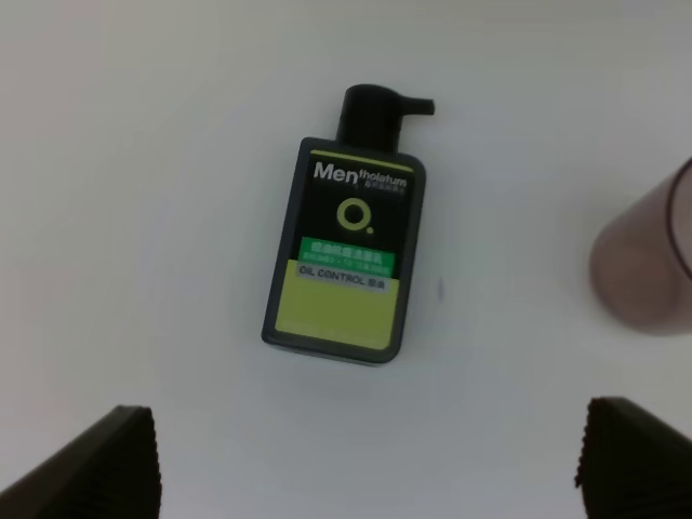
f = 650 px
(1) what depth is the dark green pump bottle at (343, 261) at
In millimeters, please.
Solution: 300 mm
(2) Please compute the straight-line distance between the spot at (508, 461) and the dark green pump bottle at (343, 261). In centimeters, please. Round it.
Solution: 13 cm
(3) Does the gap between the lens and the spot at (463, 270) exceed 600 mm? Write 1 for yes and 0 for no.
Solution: 0
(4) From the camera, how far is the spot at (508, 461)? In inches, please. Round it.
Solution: 13 in
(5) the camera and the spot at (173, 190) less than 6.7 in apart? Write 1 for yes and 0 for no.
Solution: 0
